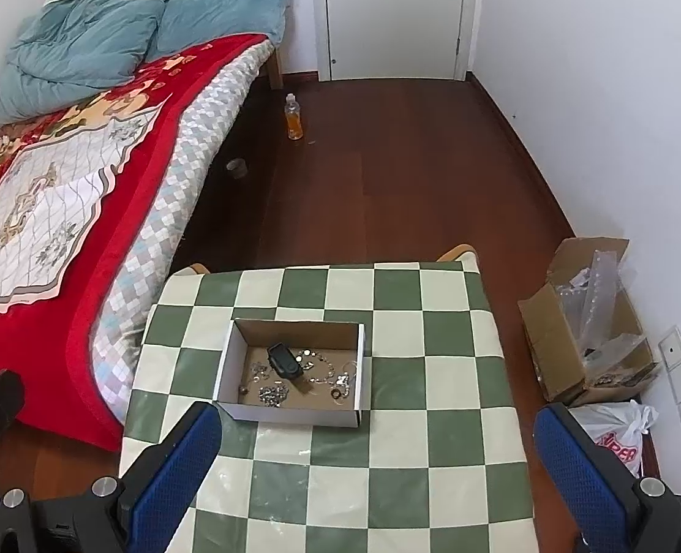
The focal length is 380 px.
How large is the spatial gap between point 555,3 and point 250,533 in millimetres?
1724

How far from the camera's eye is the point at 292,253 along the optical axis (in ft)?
4.12

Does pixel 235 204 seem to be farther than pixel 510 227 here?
Yes

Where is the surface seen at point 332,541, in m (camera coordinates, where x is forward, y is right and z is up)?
(0.368, -0.017, -0.312)

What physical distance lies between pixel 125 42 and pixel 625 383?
231.2 cm

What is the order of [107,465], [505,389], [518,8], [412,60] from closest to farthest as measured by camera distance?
[505,389] < [107,465] < [518,8] < [412,60]

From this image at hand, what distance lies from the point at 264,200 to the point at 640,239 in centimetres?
129.1

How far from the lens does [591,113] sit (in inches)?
36.33

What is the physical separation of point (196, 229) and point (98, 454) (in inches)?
34.26

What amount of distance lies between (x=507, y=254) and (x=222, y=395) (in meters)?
1.07

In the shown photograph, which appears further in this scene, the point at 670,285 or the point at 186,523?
the point at 670,285

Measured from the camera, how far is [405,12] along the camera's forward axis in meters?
1.77

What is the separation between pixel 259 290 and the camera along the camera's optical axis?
1.997ft

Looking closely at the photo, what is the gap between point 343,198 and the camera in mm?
1418

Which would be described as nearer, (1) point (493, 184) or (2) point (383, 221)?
(2) point (383, 221)

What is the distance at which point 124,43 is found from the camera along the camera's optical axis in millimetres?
1348

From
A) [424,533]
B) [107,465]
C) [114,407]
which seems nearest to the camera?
[424,533]

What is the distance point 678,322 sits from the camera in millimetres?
612

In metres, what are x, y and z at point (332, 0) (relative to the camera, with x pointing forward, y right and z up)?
(1.724, -0.089, 1.566)

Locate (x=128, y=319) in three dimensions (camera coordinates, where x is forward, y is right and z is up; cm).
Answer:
(59.5, -37.9, -7.0)

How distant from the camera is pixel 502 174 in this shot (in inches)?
58.26

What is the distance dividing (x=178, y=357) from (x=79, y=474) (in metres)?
0.73

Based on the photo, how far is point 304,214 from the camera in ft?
4.51
